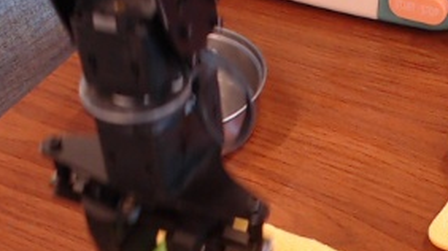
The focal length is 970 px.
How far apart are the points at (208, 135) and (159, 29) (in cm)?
6.7
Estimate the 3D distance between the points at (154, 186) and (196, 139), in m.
0.03
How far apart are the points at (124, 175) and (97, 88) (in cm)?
4.2
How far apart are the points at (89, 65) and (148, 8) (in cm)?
3.1
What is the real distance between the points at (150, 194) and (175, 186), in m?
0.01
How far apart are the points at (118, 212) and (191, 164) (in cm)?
4.1
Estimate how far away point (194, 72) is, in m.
0.36
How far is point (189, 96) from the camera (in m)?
0.35
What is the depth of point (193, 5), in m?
0.33
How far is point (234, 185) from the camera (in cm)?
38.0
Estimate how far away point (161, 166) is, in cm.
36.0
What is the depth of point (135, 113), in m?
0.34
